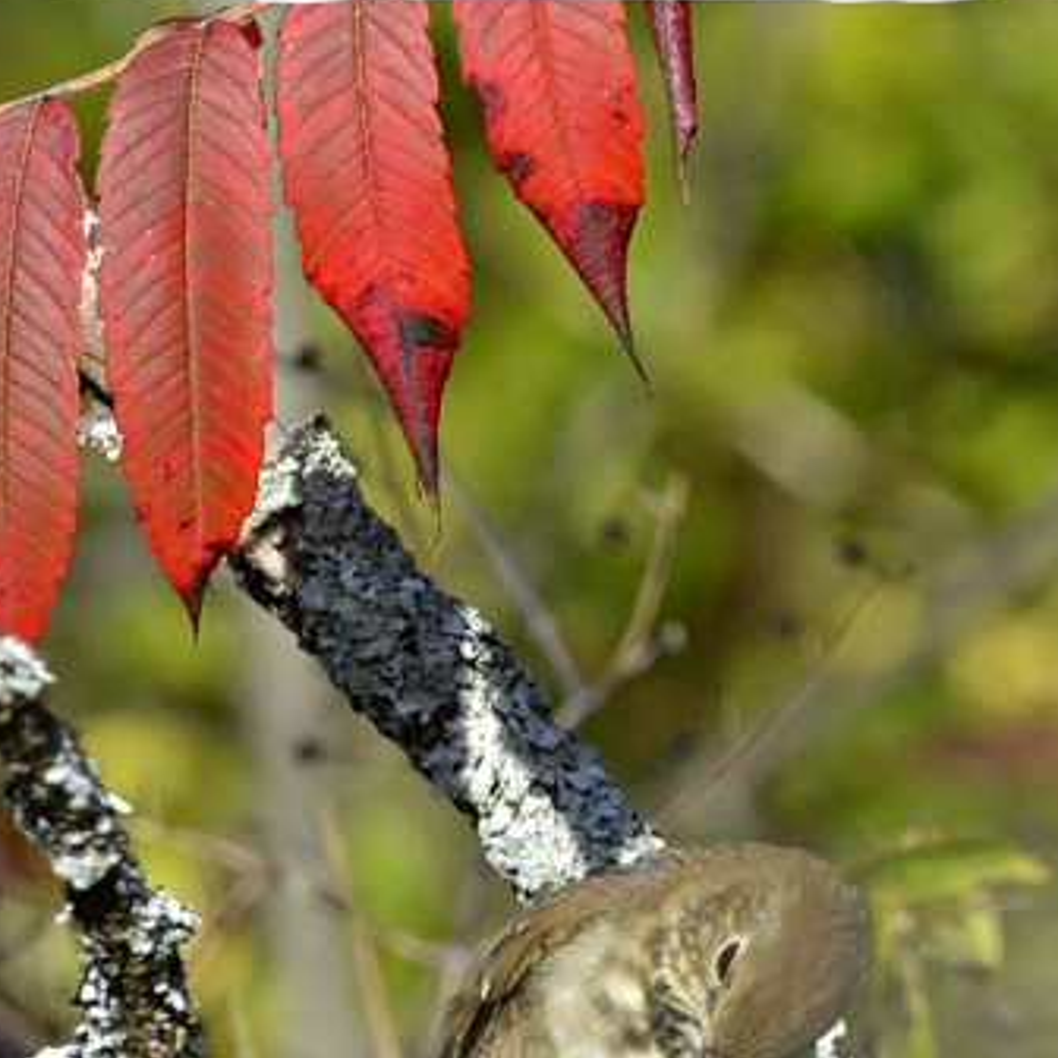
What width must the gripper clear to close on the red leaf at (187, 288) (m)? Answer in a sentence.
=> I'd estimate 0.025 meters.
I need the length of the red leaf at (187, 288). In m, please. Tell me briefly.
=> 0.085 meters, roughly.
